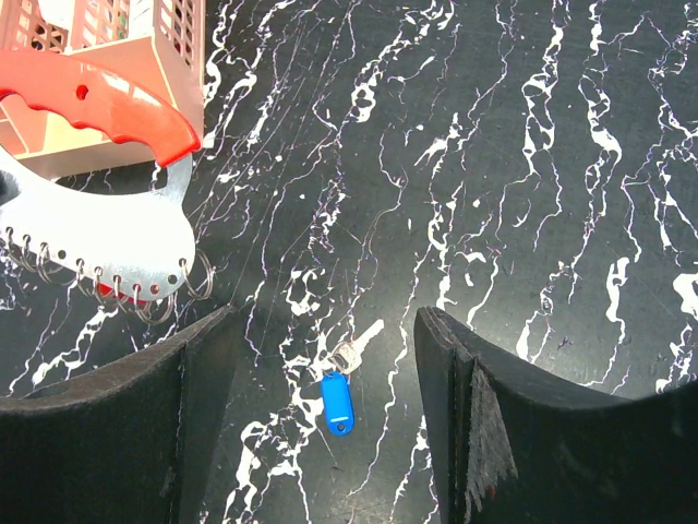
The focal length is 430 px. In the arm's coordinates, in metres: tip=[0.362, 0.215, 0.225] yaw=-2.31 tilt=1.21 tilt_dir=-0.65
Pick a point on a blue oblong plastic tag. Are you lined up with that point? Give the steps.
Blue oblong plastic tag: pixel (333, 386)
Spot straight below the gripper: (388, 365)
Gap right in the image ≈ -0.044 m
Gap up in the image ≈ -0.016 m
Image right, in the arm's axes = (cos(yaw), sin(yaw)) = (cos(-2.31), sin(-2.31)) = (-0.674, -0.739)
Image up, in the arm's axes = (-sin(yaw), cos(yaw)) = (0.739, -0.674)
Move = gap right × image right + gap up × image up = -0.044 × (-0.674, -0.739) + (-0.016) × (0.739, -0.674) = (0.018, 0.043) m
Target = tip + move = (0.362, 0.215) + (0.018, 0.043) = (0.380, 0.258) m
Distance to move = √(0.018² + 0.043²) = 0.047 m
Lined up (within 0.02 m)? 0.047 ≥ 0.02, so no
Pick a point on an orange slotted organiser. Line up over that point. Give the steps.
Orange slotted organiser: pixel (156, 51)
Spot straight below the gripper: (388, 365)
Gap right in the image ≈ -0.180 m
Gap up in the image ≈ 0.257 m
Image right, in the arm's axes = (cos(yaw), sin(yaw)) = (cos(-2.31), sin(-2.31)) = (-0.674, -0.739)
Image up, in the arm's axes = (-sin(yaw), cos(yaw)) = (0.739, -0.674)
Move = gap right × image right + gap up × image up = -0.180 × (-0.674, -0.739) + 0.257 × (0.739, -0.674) = (0.311, -0.040) m
Target = tip + move = (0.362, 0.215) + (0.311, -0.040) = (0.673, 0.175) m
Distance to move = √(0.311² + (-0.040)²) = 0.314 m
Already lined up (within 0.02 m)? 0.314 ≥ 0.02, so no
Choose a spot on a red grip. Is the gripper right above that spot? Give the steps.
Red grip: pixel (95, 98)
Spot straight below the gripper: (388, 365)
Gap right in the image ≈ -0.100 m
Gap up in the image ≈ 0.095 m
Image right, in the arm's axes = (cos(yaw), sin(yaw)) = (cos(-2.31), sin(-2.31)) = (-0.674, -0.739)
Image up, in the arm's axes = (-sin(yaw), cos(yaw)) = (0.739, -0.674)
Move = gap right × image right + gap up × image up = -0.100 × (-0.674, -0.739) + 0.095 × (0.739, -0.674) = (0.138, 0.010) m
Target = tip + move = (0.362, 0.215) + (0.138, 0.010) = (0.500, 0.225) m
Distance to move = √(0.138² + 0.010²) = 0.138 m
Lined up (within 0.02 m)? 0.138 ≥ 0.02, so no
